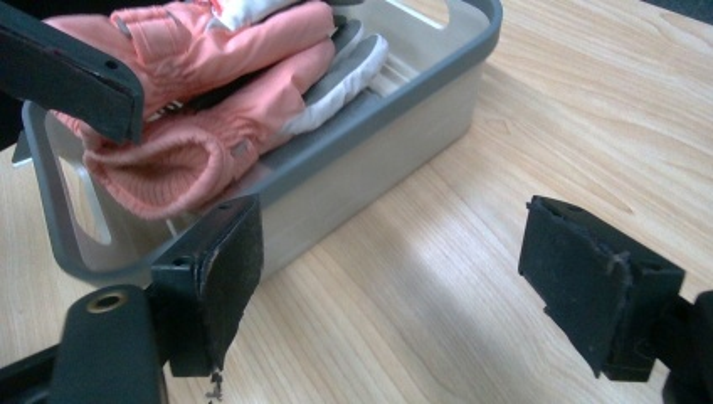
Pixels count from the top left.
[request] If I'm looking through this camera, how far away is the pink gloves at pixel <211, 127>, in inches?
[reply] 7.8
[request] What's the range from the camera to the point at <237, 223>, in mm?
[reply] 80
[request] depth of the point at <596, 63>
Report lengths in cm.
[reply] 29.1
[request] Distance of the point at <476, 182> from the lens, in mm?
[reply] 251
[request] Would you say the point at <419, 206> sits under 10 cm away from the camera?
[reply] No.
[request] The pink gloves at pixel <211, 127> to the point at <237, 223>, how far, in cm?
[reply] 13.9
